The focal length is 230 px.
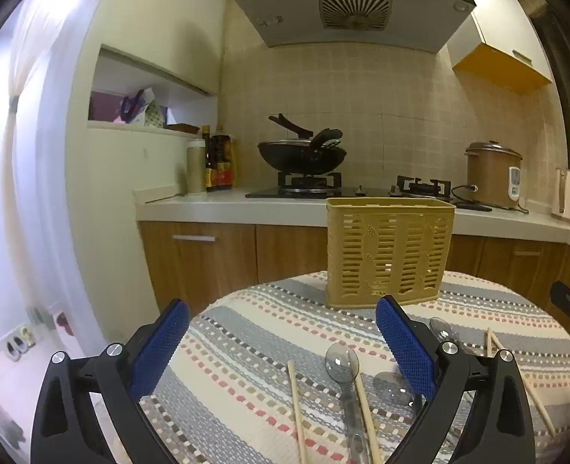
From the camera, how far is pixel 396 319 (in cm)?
8.5

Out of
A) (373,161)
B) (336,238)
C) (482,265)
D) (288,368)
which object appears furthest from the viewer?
(373,161)

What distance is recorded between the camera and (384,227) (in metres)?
0.27

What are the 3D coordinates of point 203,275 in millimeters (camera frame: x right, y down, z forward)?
(-232, 124, 633)

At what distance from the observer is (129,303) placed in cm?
58.6

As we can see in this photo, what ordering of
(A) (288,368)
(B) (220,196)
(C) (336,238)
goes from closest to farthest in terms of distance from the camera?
1. (A) (288,368)
2. (C) (336,238)
3. (B) (220,196)

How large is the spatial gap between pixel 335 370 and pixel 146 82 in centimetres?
108.9

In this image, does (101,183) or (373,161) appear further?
(373,161)

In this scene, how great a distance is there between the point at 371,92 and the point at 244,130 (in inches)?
25.60

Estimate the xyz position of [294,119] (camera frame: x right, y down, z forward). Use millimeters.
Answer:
(47, -532, 1014)

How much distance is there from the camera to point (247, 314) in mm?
308

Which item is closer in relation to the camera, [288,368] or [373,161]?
[288,368]

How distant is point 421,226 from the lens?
0.27 m

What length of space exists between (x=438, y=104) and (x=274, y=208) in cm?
100.7

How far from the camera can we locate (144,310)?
0.65m

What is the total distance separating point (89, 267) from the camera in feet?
1.46

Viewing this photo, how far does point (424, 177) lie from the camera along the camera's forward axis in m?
0.95

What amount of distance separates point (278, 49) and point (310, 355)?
1278 millimetres

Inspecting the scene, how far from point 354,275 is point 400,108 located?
980 millimetres

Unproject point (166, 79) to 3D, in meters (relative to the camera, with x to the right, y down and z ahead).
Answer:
(-0.481, -0.622, 0.712)

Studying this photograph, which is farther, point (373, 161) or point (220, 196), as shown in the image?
point (373, 161)

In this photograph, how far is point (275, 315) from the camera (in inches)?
12.04

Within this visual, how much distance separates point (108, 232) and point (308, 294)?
56.0cm
